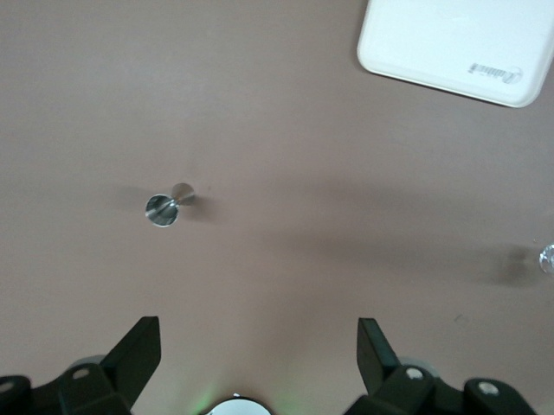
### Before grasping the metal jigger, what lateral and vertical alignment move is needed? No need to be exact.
Left by 17 centimetres / up by 4 centimetres

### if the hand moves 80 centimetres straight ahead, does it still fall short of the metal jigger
No

